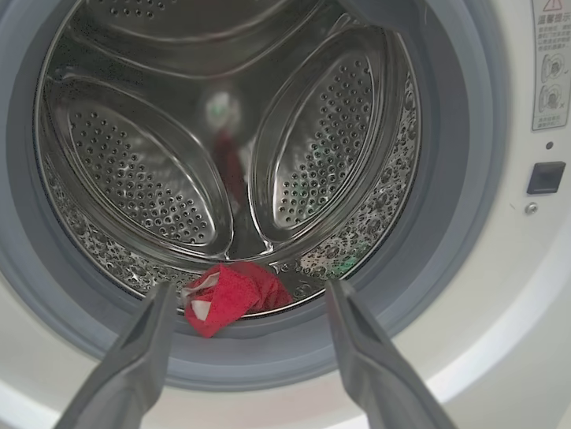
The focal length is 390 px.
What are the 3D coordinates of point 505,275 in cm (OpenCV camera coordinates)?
(15.1, 4.3, 27.7)

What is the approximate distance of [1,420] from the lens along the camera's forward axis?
0.234 meters

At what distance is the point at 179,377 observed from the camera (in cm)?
25.9

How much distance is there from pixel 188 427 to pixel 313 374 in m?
0.105

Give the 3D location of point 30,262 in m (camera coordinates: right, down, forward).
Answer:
(-0.152, 0.028, 0.213)

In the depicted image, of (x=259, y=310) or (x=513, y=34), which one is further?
(x=259, y=310)

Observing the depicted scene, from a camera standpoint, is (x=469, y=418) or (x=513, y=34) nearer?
(x=513, y=34)

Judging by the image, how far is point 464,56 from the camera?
233mm

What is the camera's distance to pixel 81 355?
0.237 metres

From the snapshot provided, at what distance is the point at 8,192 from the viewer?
19.7 centimetres

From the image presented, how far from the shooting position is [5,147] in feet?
0.624

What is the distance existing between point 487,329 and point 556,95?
15.7 centimetres

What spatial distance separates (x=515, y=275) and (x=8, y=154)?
1.065ft

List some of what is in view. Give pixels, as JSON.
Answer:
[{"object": "perforated steel drum", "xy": [213, 105]}]

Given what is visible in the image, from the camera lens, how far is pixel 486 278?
28.0cm

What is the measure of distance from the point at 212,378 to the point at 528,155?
249 mm

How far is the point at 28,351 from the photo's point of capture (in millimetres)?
224
